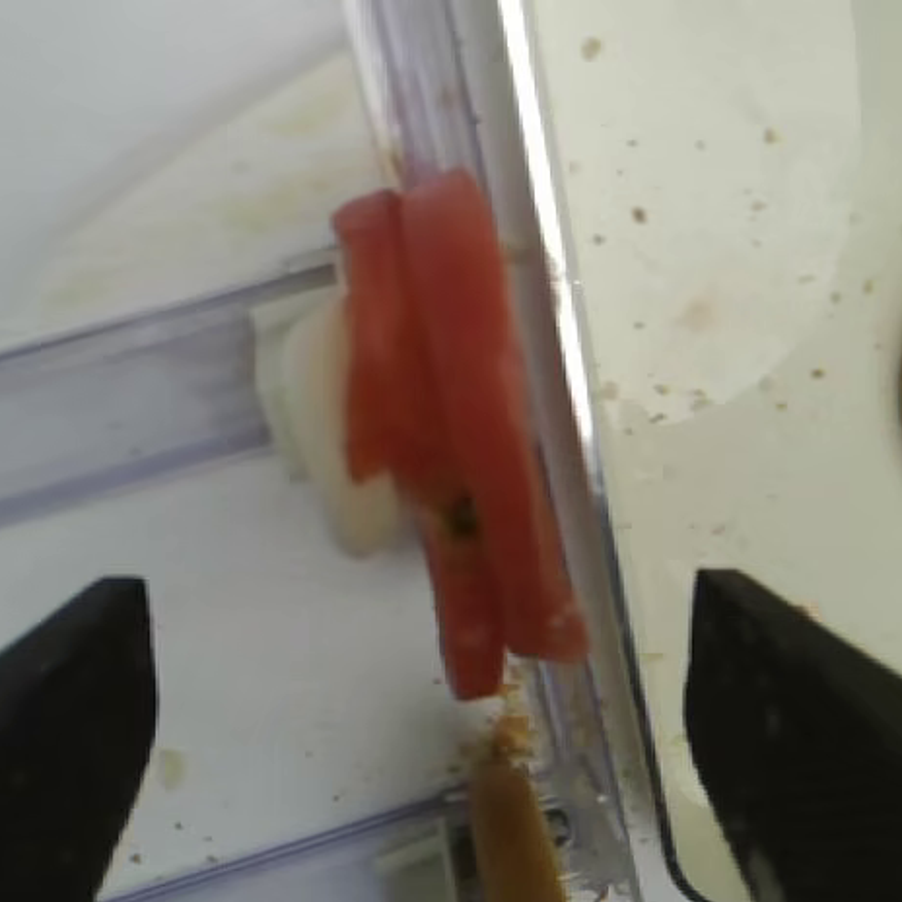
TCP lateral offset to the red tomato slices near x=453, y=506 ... 5 millimeters to the right.
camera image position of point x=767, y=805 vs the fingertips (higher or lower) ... Lower.
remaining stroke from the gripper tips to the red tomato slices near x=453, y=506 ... 32 millimeters.
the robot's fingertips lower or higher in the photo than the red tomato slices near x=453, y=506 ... Lower.
